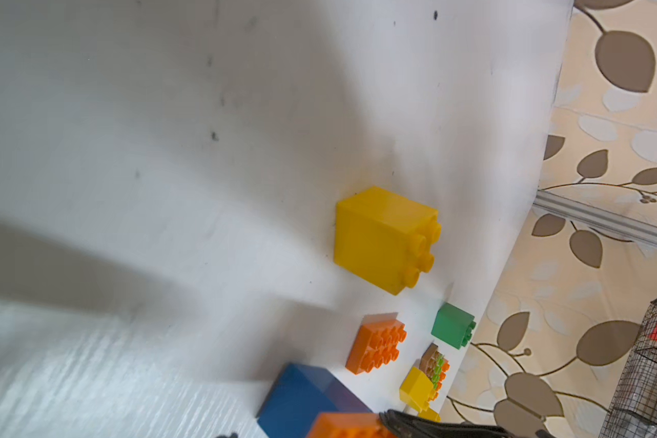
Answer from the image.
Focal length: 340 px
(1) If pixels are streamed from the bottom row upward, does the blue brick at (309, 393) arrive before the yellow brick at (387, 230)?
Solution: yes
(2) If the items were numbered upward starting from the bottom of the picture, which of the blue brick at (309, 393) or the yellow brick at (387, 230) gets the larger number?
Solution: the yellow brick
